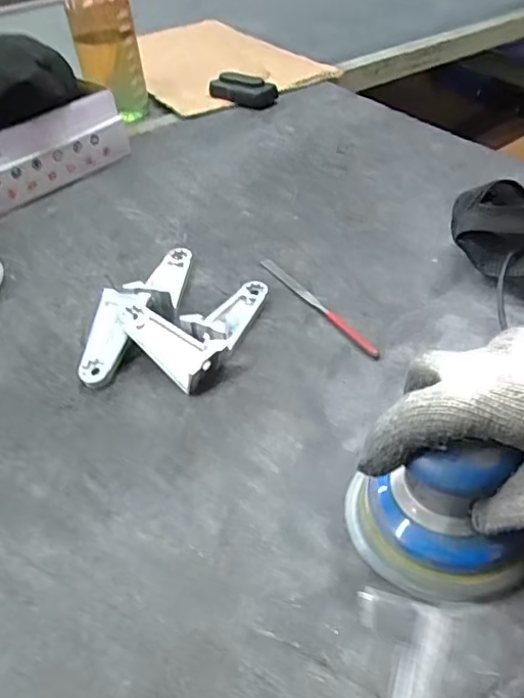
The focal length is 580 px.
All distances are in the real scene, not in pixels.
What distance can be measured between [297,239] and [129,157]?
28.5 centimetres

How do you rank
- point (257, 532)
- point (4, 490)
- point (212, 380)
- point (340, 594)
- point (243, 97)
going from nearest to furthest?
point (340, 594), point (257, 532), point (4, 490), point (212, 380), point (243, 97)

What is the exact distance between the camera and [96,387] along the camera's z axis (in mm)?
478

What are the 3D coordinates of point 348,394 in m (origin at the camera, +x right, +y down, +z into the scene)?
(0.068, 0.036, 0.452)

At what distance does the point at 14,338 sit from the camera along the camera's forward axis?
0.531 m

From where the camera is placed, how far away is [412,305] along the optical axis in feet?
1.751

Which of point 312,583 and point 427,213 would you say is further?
point 427,213

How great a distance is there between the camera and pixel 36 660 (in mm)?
316

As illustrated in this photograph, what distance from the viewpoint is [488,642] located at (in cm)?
30.6

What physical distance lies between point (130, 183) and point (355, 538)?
536mm

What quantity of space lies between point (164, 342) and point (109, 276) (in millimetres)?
153

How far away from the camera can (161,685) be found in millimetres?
300

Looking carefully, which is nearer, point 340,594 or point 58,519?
point 340,594

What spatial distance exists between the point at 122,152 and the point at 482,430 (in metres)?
0.639

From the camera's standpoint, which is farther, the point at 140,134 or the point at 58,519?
the point at 140,134

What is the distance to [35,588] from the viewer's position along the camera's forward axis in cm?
35.0

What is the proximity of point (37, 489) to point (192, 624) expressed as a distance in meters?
0.153

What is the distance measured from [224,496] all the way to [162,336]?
0.156 metres

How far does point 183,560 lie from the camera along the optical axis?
14.06 inches

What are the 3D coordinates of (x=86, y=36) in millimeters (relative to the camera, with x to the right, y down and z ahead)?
(-253, -451, 877)

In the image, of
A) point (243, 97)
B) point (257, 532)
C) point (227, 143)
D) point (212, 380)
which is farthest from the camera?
point (243, 97)

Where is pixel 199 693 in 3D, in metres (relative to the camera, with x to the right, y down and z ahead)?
(-0.033, 0.181, 0.297)

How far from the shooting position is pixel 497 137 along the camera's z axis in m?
1.556
